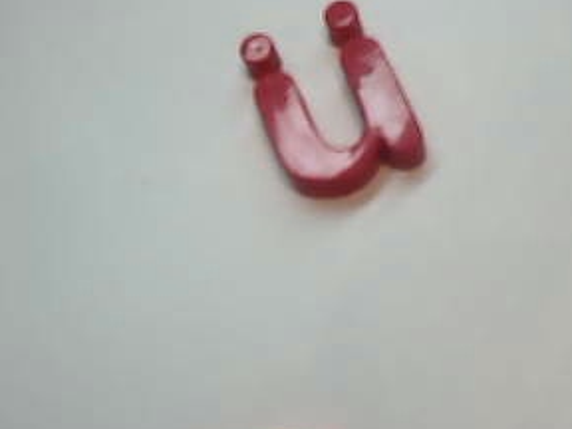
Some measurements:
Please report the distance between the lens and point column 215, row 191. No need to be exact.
14 cm
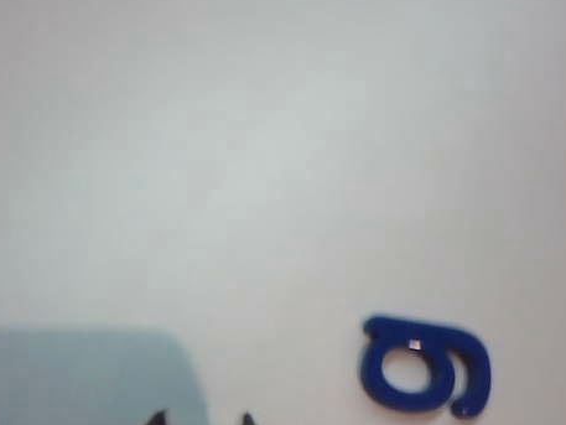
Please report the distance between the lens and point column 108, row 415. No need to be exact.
14 cm
